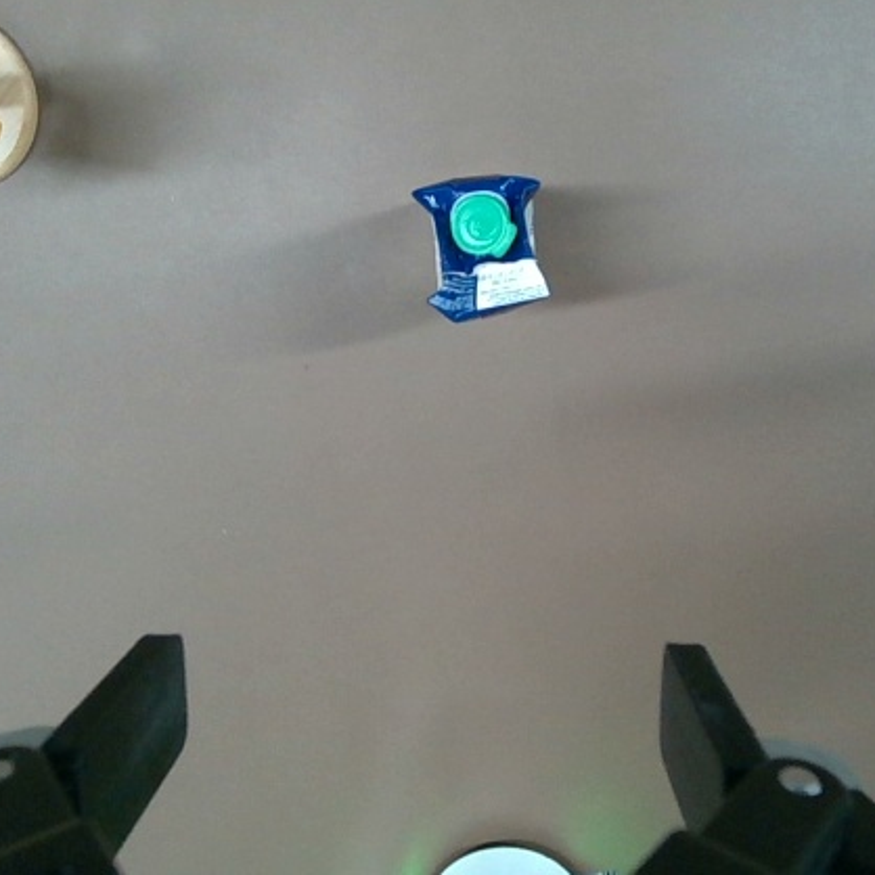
Input: The green cap: how wide, in inches?
Output: About 1.2in.
